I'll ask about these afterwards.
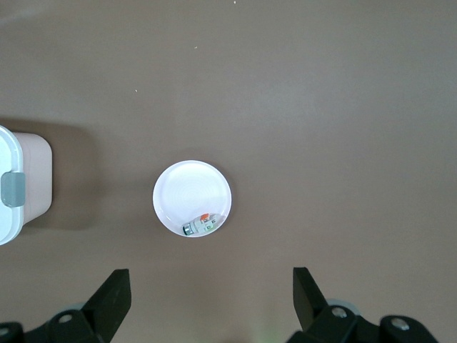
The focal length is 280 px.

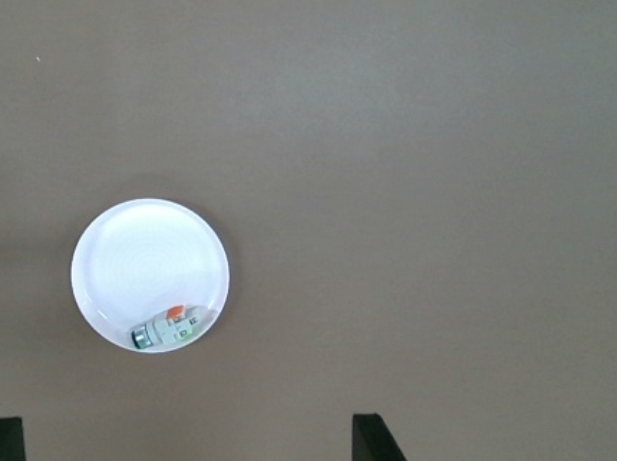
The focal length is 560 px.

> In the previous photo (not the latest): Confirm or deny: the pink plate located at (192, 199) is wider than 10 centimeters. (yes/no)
yes
